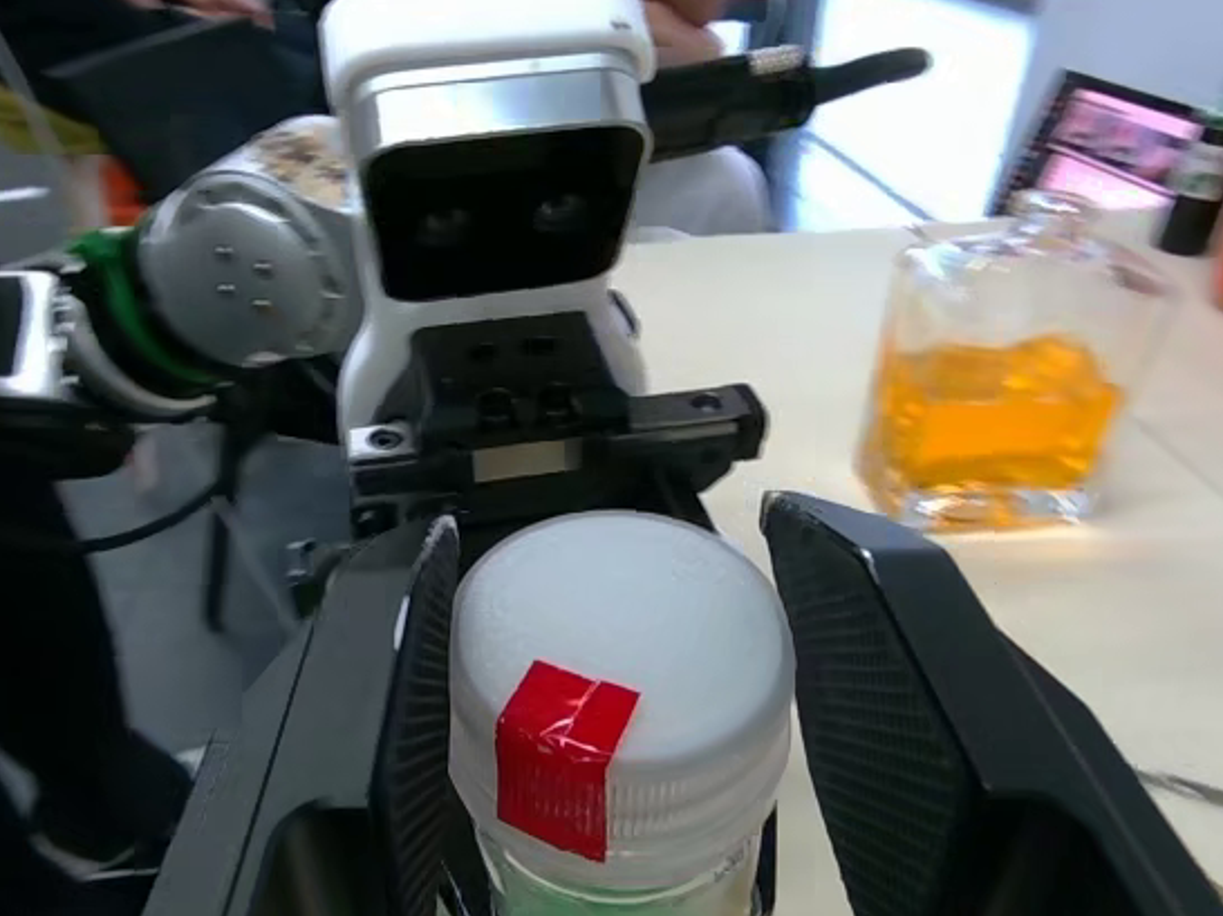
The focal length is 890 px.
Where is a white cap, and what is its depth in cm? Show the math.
Position in the image: (646, 605)
Endpoints: (621, 513), (621, 888)
Span in pixels = 888 - 513 = 375 px
Physical span ≈ 4.1 cm
Distance = focal length * physical span / span in pixels = 890 * 4.1 / 375 = 9.7 cm
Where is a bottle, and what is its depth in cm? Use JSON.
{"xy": [621, 646], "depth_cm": 8.6}
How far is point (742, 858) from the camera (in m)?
0.097
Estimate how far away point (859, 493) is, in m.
0.415
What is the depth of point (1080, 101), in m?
0.973
